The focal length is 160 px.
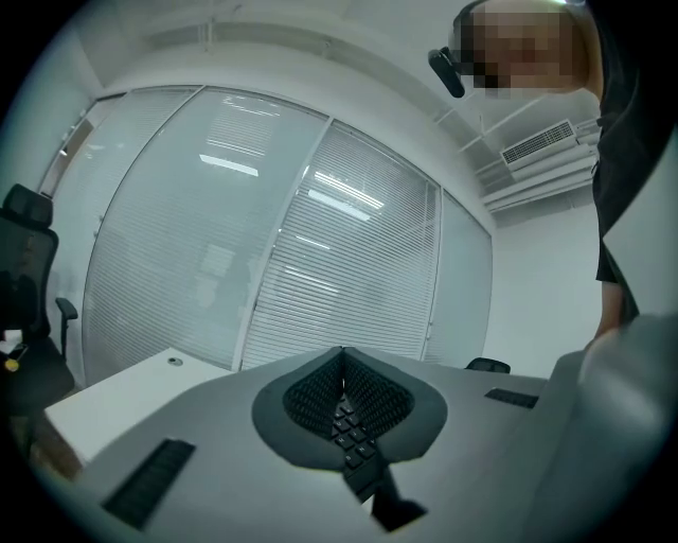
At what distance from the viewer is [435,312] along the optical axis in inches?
38.63

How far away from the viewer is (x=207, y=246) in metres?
0.58

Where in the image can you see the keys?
[354, 437]

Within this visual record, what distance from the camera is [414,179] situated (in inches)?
42.08

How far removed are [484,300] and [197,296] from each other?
2.19m

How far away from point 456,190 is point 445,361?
1538 millimetres

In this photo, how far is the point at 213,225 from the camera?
23.54 inches

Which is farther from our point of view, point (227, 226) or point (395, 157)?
point (395, 157)

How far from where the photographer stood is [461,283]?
1123 millimetres

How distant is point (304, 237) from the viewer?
748mm

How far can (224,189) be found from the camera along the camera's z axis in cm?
61.8

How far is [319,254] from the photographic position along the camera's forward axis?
2.514 feet

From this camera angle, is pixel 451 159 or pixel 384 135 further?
pixel 451 159

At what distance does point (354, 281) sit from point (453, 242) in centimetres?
96.7

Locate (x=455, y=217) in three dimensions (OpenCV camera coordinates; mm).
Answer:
(1016, -474, 1197)

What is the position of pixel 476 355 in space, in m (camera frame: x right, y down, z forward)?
(1.315, 0.815, 1.159)

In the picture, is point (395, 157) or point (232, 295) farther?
point (395, 157)

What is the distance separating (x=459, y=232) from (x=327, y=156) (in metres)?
1.22
